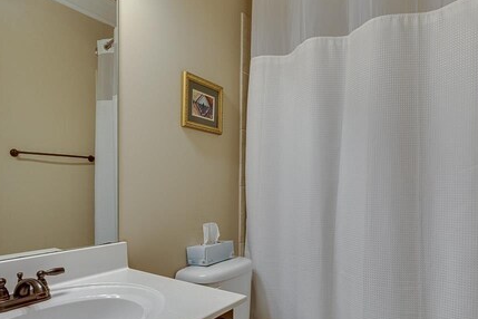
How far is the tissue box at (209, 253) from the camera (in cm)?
135.4
